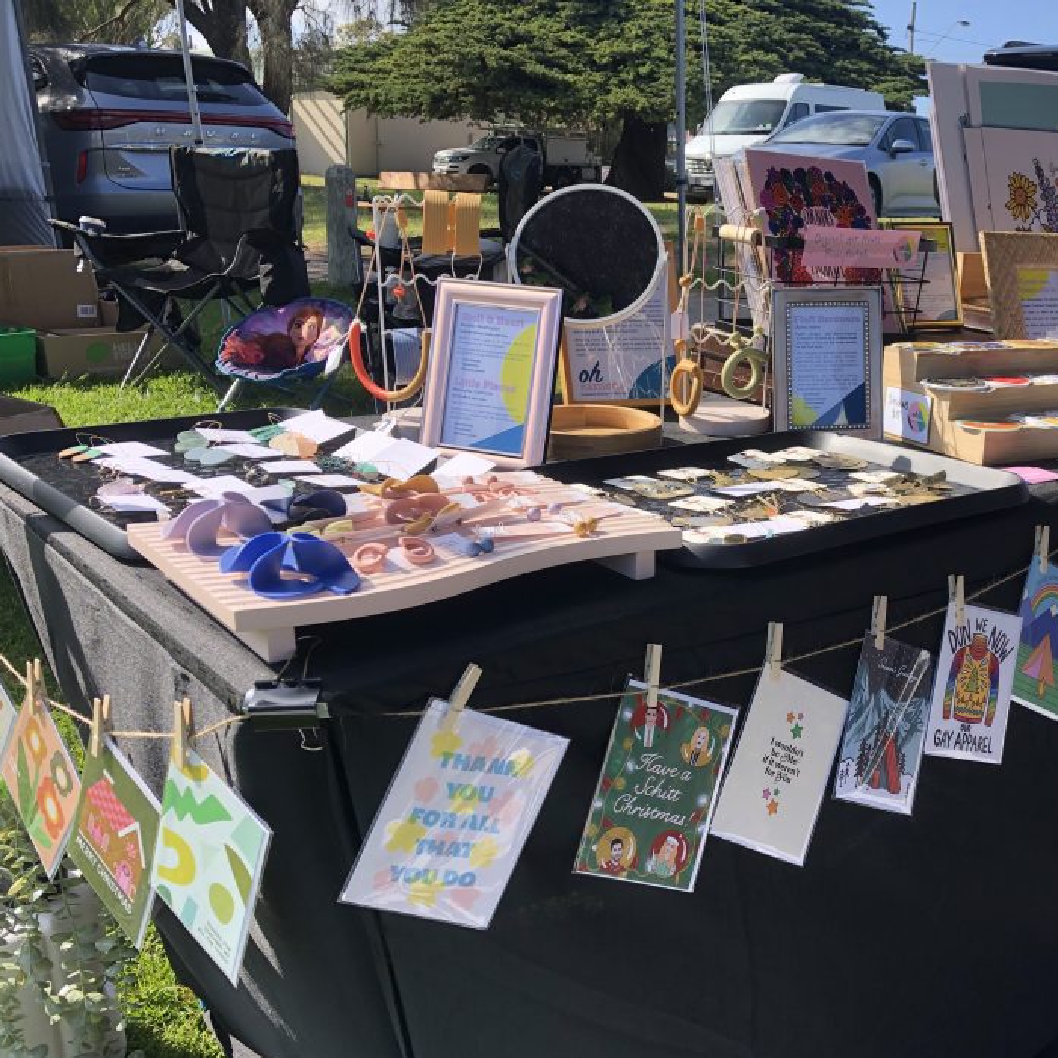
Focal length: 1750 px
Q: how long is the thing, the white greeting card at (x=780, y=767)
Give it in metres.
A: ~0.15 metres.
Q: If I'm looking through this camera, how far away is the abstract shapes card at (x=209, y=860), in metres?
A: ~1.30 metres.
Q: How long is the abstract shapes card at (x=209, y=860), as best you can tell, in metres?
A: ~0.17 metres.
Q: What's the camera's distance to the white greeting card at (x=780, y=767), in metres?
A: ~1.52 metres.
